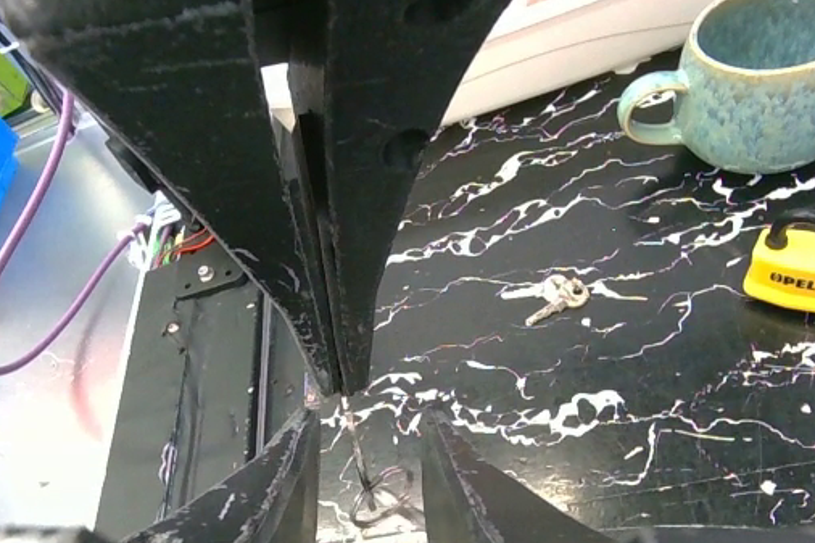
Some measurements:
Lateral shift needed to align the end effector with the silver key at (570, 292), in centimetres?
right by 12.9 centimetres
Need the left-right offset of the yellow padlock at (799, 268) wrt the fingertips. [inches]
right by 8.8 inches
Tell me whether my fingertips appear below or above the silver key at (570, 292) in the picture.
below
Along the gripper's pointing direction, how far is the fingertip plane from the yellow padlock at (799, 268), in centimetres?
15.6 centimetres
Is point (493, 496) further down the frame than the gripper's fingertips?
yes
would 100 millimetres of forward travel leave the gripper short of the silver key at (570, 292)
yes
